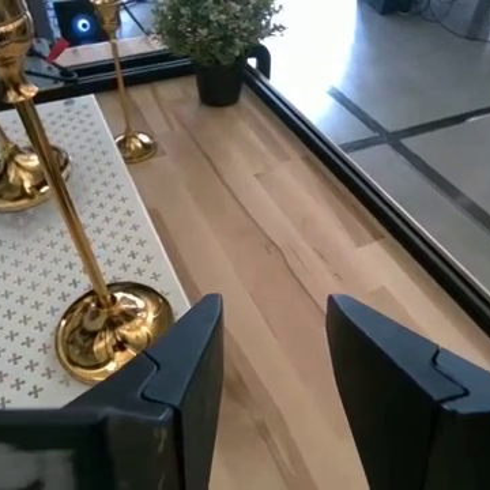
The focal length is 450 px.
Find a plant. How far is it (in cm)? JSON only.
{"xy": [210, 29], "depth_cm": 55.1}
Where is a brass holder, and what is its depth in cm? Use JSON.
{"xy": [116, 319], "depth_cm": 23.7}
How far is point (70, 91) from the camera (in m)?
0.697
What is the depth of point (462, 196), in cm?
180.5
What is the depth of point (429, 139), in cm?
207.5
